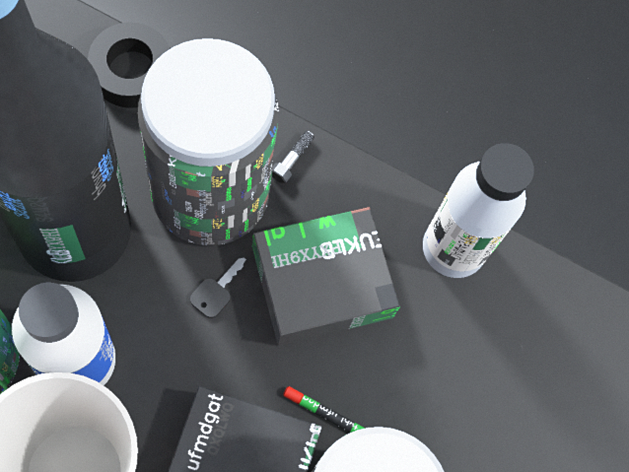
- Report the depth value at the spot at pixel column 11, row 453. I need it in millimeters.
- 600 millimetres
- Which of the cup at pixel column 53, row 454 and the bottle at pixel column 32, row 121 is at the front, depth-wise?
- the bottle
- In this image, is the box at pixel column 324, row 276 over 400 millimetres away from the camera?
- yes
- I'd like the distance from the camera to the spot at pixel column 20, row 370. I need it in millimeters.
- 654 millimetres
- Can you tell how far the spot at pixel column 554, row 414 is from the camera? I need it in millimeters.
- 675 millimetres
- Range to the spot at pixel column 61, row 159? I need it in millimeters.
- 505 millimetres
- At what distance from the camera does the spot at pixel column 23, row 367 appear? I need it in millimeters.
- 655 millimetres
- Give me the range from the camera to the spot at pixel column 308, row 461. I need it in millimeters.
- 626 millimetres
